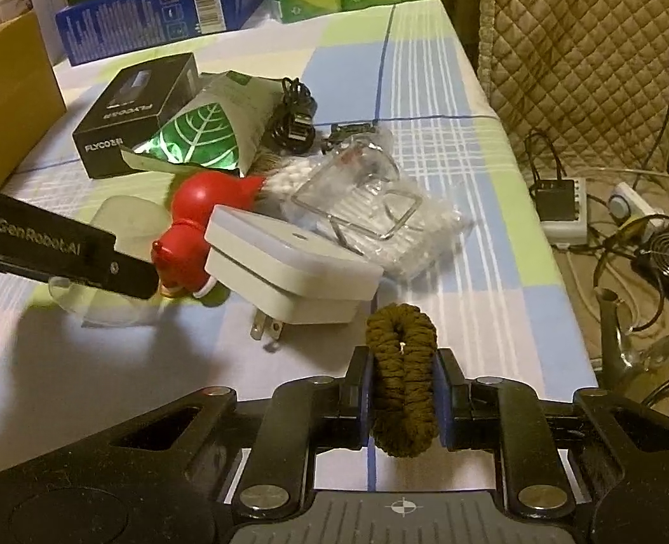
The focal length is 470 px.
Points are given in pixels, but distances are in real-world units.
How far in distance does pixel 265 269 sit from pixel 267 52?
1.275 feet

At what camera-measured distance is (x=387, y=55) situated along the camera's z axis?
0.434 metres

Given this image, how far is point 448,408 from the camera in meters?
0.093

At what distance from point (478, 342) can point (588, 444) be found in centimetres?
13.0

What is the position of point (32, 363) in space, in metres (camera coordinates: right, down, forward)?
(-0.174, 0.053, 0.228)

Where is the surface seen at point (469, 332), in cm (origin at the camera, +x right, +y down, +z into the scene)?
(6.0, 2.7, 20.5)

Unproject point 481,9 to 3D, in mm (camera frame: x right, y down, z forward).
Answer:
(207, -387, 599)

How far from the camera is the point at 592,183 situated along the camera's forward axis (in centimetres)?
71.9

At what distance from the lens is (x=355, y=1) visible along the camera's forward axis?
0.546 metres

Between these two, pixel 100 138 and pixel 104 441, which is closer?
pixel 104 441

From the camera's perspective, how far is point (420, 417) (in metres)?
0.115

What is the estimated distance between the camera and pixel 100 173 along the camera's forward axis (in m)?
0.345

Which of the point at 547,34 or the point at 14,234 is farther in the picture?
the point at 547,34

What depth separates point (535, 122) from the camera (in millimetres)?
714

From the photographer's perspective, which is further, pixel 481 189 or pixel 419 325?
pixel 481 189

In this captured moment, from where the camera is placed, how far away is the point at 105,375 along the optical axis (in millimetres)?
217

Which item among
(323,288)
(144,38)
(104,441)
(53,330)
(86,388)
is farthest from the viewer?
(144,38)

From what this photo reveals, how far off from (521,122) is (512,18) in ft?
0.604

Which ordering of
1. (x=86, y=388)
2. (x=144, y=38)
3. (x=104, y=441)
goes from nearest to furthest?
(x=104, y=441), (x=86, y=388), (x=144, y=38)

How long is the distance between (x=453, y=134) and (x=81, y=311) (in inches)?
10.78

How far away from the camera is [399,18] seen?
51.3 centimetres

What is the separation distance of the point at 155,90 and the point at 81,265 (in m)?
0.241

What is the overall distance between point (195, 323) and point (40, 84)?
380 mm
